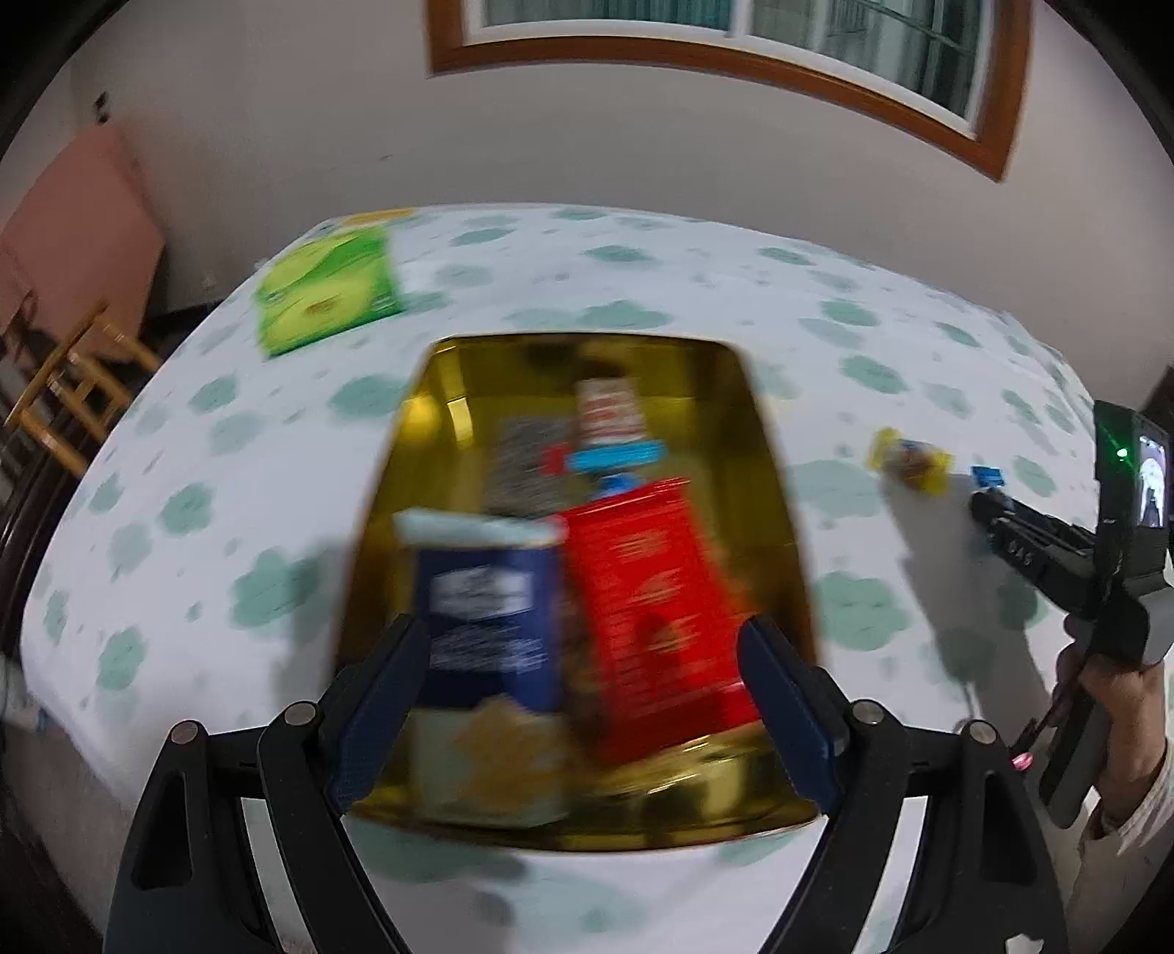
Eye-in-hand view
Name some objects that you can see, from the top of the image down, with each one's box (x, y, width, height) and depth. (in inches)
- green snack bag: [257, 227, 145, 130], 11.6 in
- gold metal tray: [338, 333, 478, 518], 10.7 in
- gray snack packet: [484, 415, 90, 102], 8.0 in
- yellow wrapped candy: [867, 427, 87, 68], 8.9 in
- small blue wrapped candy: [594, 472, 49, 27], 8.1 in
- red snack packet: [564, 479, 195, 285], 6.1 in
- blue and white snack packet: [393, 509, 174, 318], 5.5 in

